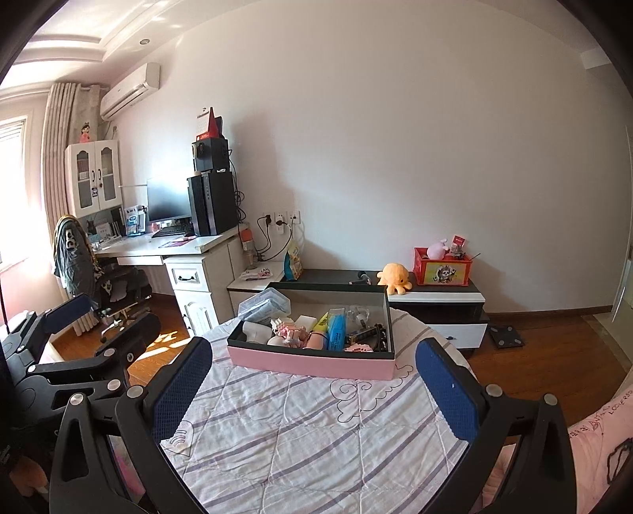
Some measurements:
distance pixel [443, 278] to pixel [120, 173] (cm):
288.0
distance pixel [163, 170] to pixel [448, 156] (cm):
209.8
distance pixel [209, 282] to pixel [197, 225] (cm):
36.3
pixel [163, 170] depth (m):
1.611
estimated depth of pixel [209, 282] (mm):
1224
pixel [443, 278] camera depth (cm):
125.2
